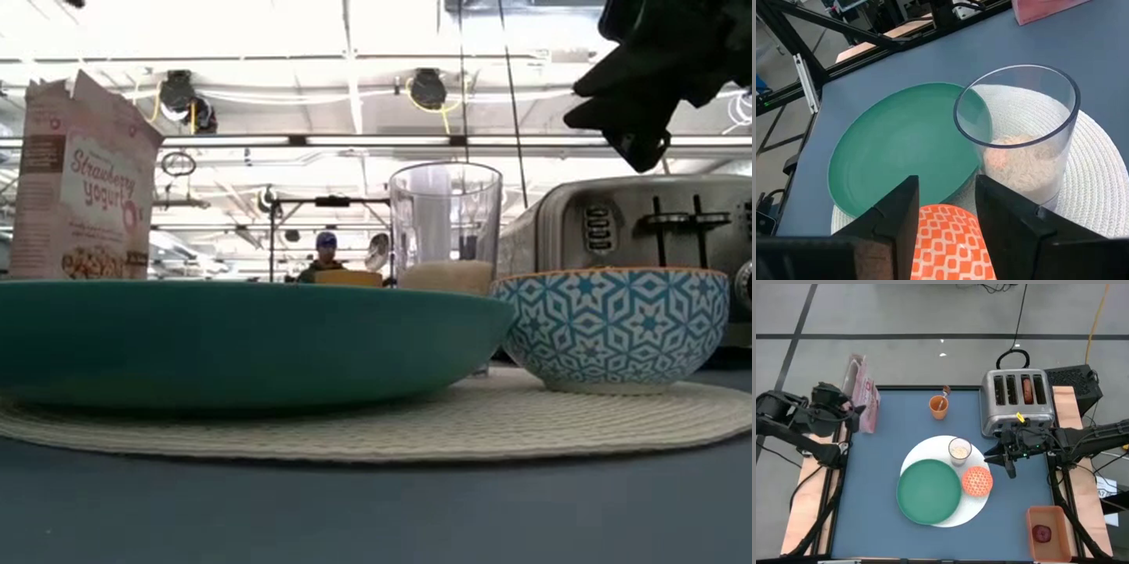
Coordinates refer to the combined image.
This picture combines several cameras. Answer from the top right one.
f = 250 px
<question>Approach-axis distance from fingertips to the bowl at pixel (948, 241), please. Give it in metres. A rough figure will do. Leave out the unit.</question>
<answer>0.09</answer>
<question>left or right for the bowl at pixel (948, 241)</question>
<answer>right</answer>
